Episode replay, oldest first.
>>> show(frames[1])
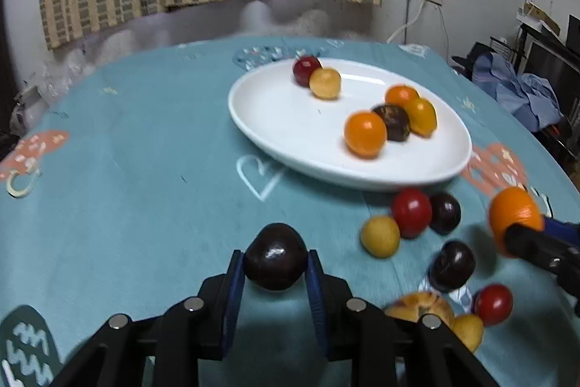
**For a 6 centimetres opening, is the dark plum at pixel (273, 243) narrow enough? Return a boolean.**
true

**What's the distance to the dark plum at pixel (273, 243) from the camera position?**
11.0 centimetres

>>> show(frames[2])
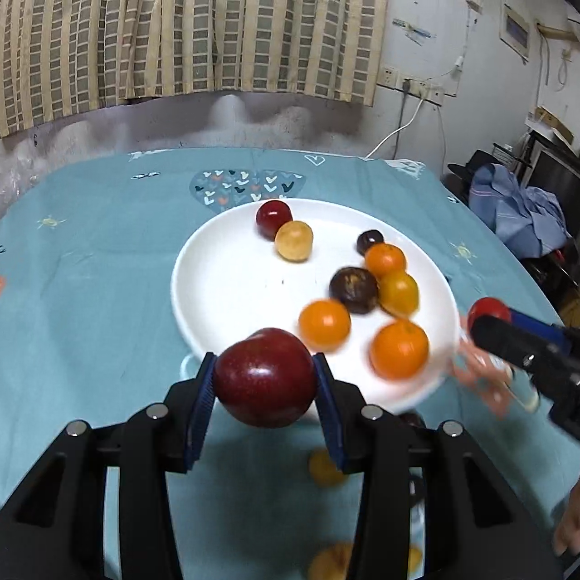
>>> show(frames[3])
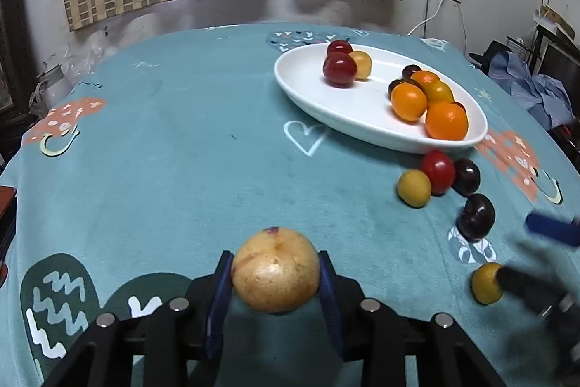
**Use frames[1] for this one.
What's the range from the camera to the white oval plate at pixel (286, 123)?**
24.9 centimetres

